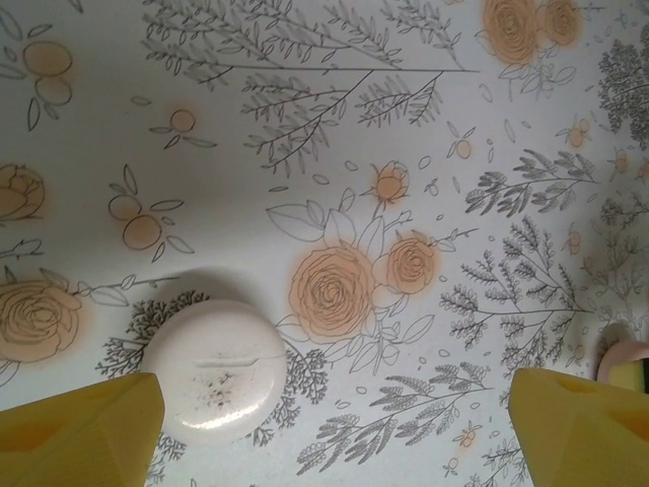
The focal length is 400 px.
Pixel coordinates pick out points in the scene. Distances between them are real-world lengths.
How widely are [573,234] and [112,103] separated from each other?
0.808ft

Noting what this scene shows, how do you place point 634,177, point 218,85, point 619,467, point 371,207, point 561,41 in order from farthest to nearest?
point 634,177
point 561,41
point 371,207
point 218,85
point 619,467

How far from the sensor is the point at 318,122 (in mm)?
164

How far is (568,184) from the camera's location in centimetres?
23.2

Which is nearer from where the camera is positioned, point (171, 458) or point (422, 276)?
point (171, 458)

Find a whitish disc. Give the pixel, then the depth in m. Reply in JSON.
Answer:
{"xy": [214, 370], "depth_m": 0.128}

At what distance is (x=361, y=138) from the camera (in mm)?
173

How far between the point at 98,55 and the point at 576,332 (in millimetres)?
277

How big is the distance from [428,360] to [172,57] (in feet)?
0.554

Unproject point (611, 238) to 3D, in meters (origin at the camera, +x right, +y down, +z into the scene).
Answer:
(0.182, -0.003, 0.251)

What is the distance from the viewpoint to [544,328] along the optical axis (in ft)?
0.740

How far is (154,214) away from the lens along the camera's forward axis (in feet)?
0.455

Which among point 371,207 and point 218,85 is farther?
point 371,207

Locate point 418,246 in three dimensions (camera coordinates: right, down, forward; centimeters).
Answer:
(4.3, 0.1, 18.7)

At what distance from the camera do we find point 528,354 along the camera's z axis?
22.1cm

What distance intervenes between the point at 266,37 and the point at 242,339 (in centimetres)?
11.5

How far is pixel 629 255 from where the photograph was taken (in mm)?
259

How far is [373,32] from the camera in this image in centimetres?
17.4
